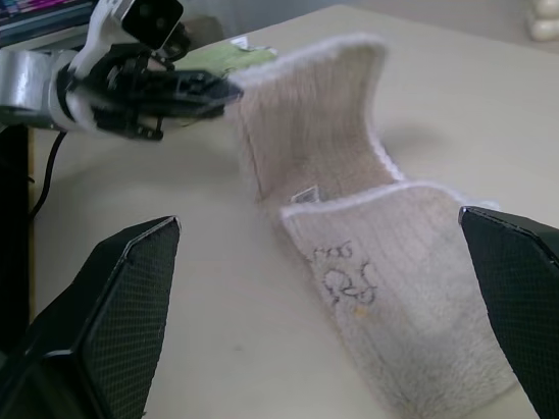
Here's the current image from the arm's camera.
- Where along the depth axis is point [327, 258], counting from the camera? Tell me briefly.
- About 26.6 centimetres.
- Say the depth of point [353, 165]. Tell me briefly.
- About 33.6 centimetres.
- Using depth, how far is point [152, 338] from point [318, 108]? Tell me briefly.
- roughly 25.9 centimetres
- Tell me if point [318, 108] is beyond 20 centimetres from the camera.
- yes
